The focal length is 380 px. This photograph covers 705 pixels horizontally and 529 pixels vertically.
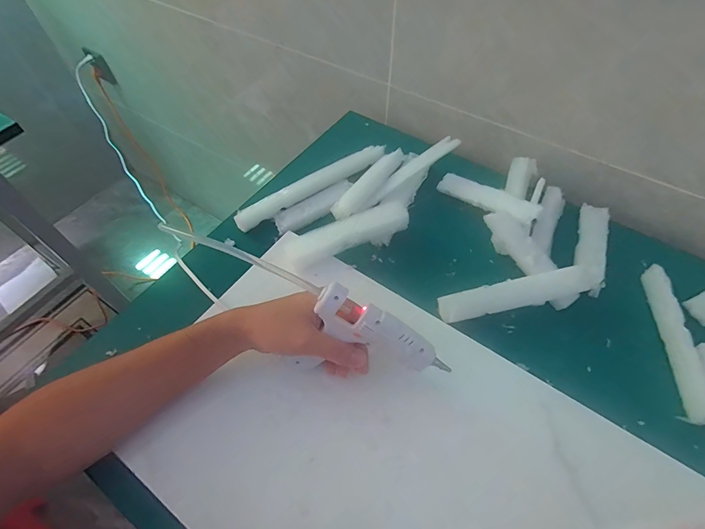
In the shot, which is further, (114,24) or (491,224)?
(114,24)

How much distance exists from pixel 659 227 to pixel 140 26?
1.330 m

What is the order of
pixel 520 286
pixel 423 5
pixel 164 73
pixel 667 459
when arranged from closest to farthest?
pixel 667 459 → pixel 520 286 → pixel 423 5 → pixel 164 73

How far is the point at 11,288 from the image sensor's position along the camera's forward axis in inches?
52.85

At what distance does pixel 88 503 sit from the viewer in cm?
96.8

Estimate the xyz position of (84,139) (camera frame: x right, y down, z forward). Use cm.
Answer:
(-102.0, -47.6, 145.3)

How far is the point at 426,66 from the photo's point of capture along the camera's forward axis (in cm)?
59.2

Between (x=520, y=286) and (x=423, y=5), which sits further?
(x=423, y=5)

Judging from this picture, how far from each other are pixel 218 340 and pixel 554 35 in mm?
518

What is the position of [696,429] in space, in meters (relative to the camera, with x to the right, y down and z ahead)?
(0.339, 0.162, 0.375)

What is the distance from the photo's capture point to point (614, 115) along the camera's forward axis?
48.6 centimetres

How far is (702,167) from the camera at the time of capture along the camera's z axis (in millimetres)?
465

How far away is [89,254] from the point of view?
1.483 m

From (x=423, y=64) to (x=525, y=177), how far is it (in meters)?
0.237

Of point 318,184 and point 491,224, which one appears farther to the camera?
point 318,184

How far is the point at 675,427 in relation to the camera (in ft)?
1.237

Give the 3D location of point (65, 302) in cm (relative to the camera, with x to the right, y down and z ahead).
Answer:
(-95.6, 12.8, 127.0)

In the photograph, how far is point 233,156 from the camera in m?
1.695

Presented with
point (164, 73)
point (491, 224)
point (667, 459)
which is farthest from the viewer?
point (164, 73)

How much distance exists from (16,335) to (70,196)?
25.95 inches

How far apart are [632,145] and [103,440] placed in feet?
2.256

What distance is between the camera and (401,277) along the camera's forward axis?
0.481 meters
